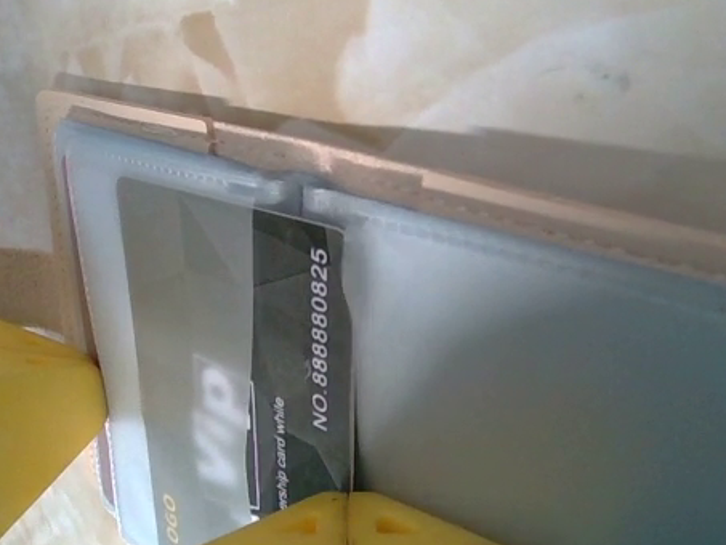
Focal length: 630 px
pixel column 342, row 401 or pixel column 124, row 20 nearer to camera Pixel column 342, row 401
Judge whether the black card at pixel column 298, row 361 lies more than 50 millimetres away from the camera. Yes
Pixel column 552, row 444 or pixel column 26, row 406: which one is farther away from the camera? Pixel column 26, row 406
Which is the far one, pixel column 252, row 473 or pixel column 712, row 234? Pixel column 252, row 473
Is pixel column 164, row 369 nearer than 200 millimetres to the camera or not? Yes
